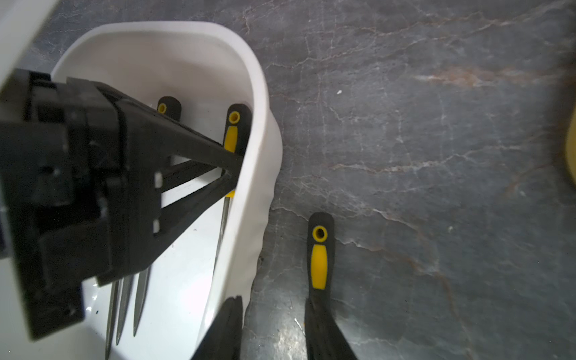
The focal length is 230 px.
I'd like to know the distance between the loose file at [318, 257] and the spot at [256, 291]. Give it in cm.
5.2 centimeters.
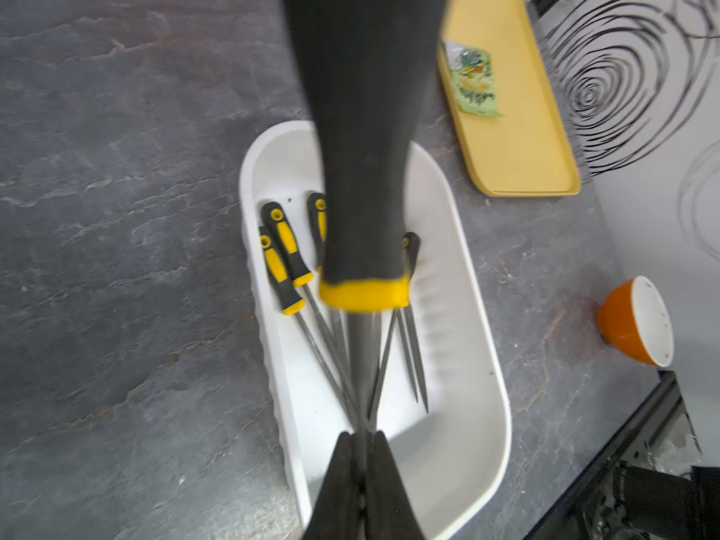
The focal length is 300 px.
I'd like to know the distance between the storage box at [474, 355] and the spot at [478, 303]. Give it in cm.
4.2 centimeters.
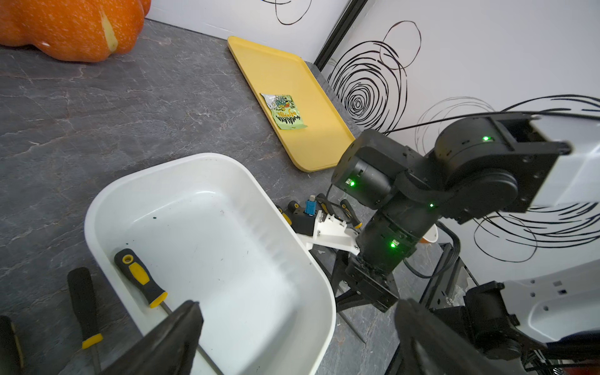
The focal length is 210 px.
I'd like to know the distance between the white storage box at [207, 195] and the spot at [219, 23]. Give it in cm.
45.8 centimeters.
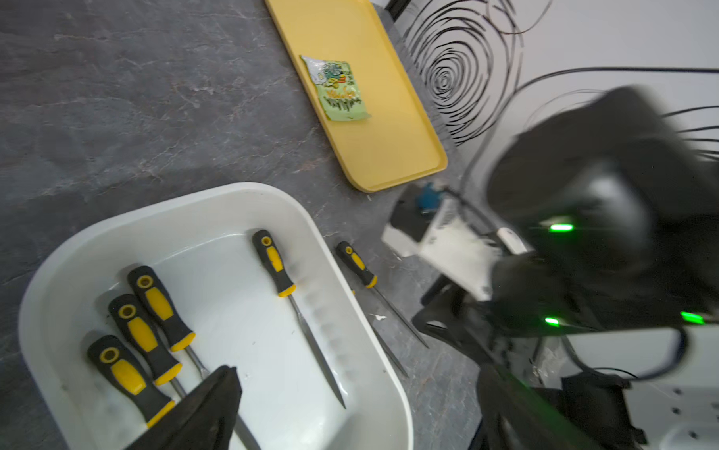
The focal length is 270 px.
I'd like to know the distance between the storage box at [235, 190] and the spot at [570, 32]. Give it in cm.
64.0 centimeters.
